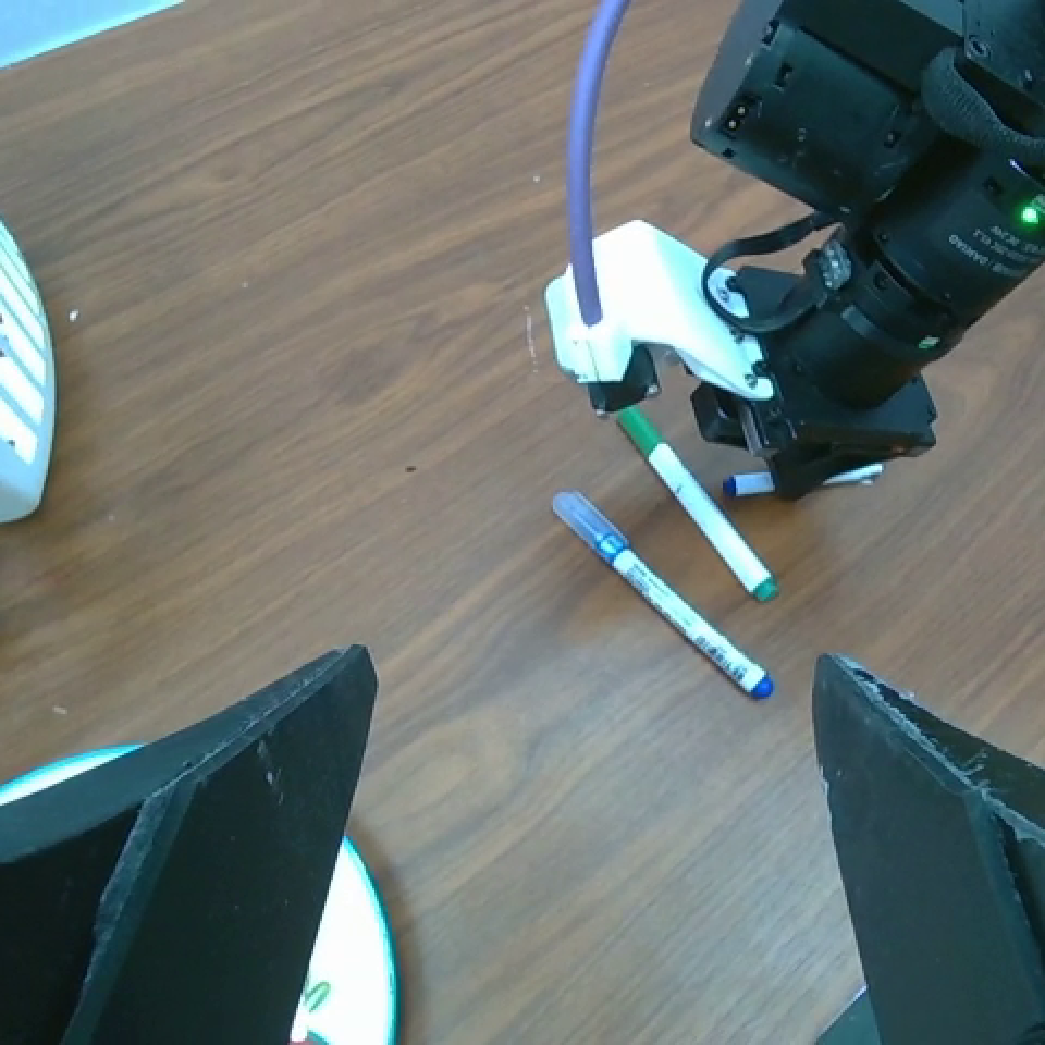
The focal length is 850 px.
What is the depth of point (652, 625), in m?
0.393
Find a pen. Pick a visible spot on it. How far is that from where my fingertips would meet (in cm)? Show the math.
Where the fingertips would meet: at (589, 669), depth: about 14.8 cm
Pen: at (575, 512), depth: about 40.6 cm
Ahead = object depth - fingertip depth = 40.6 - 14.8 = 25.8 cm
Right of the fingertips: about -2.1 cm
Down from the fingertips: about -3.2 cm
Distance = sqrt(ahead^2 + right^2 + down^2) = sqrt(25.8^2 + (-2.1)^2 + (-3.2)^2) = 26.1 cm
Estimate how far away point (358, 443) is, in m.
0.424
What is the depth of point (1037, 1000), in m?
0.066
